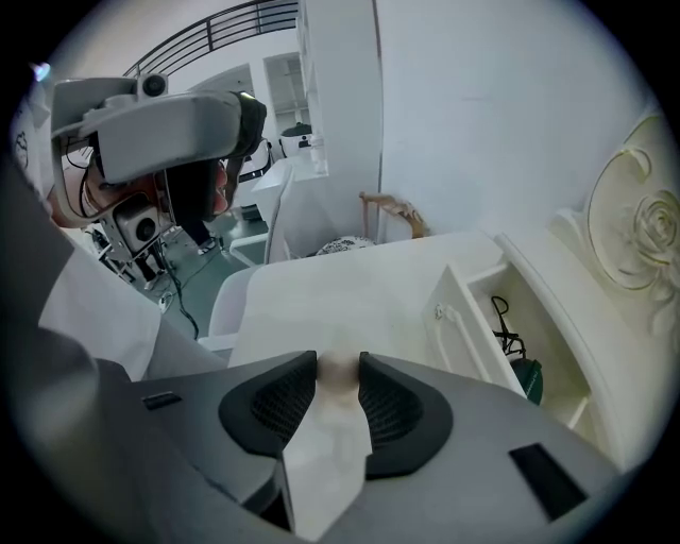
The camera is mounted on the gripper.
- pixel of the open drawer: [463, 318]
